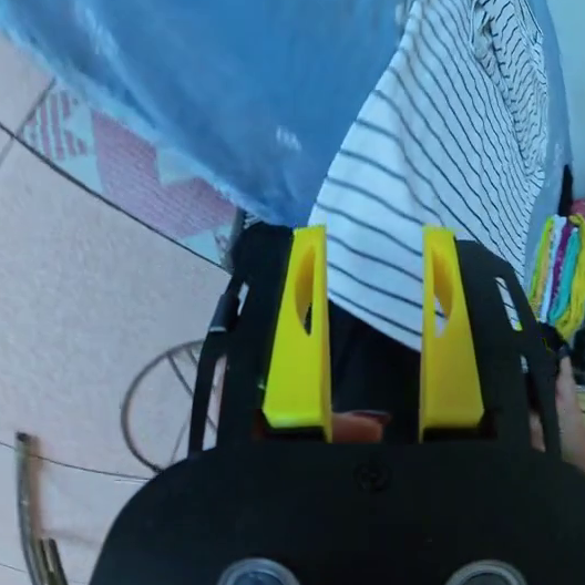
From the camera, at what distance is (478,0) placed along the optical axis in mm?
205

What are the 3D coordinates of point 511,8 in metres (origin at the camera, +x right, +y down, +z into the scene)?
(0.288, -0.404, 0.237)

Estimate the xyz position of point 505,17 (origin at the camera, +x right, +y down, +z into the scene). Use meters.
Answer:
(0.265, -0.368, 0.234)

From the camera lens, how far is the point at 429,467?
50mm

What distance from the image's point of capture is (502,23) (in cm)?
23.7

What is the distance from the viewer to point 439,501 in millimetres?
45

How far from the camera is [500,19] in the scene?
0.23 m

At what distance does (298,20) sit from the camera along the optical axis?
134mm

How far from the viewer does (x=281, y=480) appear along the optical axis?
0.179 ft

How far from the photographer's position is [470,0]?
0.665ft

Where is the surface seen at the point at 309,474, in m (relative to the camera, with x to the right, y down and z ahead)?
(0.001, 0.034, 0.054)

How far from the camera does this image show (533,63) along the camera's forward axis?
33.3 cm
